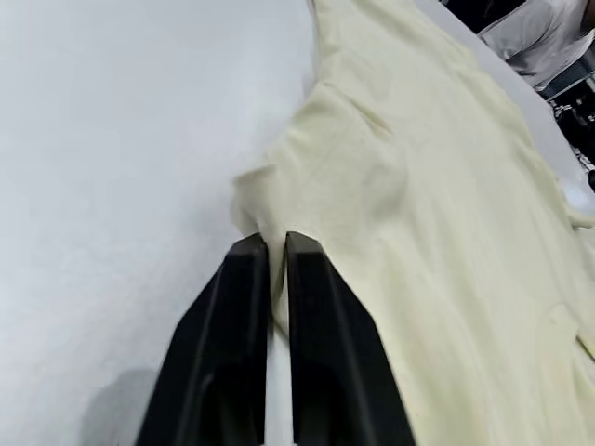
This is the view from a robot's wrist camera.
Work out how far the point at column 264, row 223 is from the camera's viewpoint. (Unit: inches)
Estimated at 4.0 inches.
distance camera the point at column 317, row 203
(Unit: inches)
I'd estimate 4.7 inches.
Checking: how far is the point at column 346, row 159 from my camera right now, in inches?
About 5.6 inches.
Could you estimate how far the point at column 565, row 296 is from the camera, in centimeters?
Somewhere near 25.2 centimeters.
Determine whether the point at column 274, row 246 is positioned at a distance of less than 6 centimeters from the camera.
no
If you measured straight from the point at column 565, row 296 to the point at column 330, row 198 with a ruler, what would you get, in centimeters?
It comes to 26.9 centimeters.
